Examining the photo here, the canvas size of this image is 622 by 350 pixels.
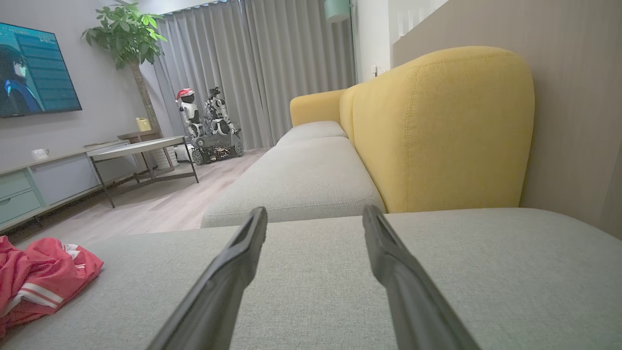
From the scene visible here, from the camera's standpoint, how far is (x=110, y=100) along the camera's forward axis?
2740mm

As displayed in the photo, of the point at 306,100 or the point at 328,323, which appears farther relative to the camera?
the point at 306,100

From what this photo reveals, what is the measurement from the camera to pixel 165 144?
2077 mm

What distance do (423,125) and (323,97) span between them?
8.046 ft

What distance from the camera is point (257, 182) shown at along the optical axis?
0.845 m

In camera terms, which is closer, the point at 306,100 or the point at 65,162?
the point at 65,162

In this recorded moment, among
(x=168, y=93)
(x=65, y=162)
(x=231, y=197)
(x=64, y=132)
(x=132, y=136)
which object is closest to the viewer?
(x=231, y=197)

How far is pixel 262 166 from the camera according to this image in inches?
41.82

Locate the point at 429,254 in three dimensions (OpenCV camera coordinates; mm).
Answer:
(165, 84, 334)

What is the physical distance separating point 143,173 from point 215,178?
112.0cm

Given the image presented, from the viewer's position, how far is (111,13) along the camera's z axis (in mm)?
2561

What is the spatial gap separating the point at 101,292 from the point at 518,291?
563mm

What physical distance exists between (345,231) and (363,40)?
2.837 metres

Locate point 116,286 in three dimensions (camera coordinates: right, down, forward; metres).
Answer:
(-0.304, 0.144, 0.366)

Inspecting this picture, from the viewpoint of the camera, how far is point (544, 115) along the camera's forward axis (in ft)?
1.661

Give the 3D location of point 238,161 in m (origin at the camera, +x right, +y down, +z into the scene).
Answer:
(-0.932, -0.433, 3.093)

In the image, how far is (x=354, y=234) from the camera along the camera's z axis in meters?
0.411

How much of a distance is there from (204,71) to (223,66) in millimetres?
294

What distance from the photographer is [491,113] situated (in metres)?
0.497

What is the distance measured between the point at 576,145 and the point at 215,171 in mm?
2800

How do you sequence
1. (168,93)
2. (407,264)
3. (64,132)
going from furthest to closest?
1. (168,93)
2. (64,132)
3. (407,264)

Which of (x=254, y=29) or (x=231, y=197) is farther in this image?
(x=254, y=29)

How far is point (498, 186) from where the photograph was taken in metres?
0.557
